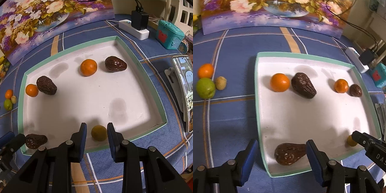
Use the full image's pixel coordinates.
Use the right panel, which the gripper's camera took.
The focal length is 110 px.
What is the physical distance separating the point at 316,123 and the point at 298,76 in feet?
0.304

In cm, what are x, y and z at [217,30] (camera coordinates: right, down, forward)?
(-24.8, -25.6, 27.5)

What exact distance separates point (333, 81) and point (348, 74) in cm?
9.4

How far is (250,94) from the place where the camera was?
192mm

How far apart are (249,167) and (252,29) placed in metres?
0.390

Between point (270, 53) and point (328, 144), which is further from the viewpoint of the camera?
point (270, 53)

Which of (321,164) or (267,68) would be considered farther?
(267,68)

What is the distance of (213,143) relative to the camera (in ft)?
0.434

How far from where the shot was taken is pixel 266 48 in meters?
0.260

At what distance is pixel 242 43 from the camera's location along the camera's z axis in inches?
10.05

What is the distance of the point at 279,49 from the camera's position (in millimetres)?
266

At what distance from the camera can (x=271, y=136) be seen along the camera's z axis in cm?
16.4

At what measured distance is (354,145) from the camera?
0.583ft

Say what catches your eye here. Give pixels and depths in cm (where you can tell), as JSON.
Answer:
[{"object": "small yellow-green fruit", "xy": [351, 141], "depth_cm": 18.0}, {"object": "small tan fruit", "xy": [221, 80], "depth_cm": 17.2}, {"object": "flower painting", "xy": [272, 10]}]

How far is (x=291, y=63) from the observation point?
254 mm

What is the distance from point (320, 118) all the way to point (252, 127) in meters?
0.129

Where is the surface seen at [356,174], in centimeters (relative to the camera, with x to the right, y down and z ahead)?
(5.2, 5.4, 5.2)

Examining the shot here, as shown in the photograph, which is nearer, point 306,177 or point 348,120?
point 306,177
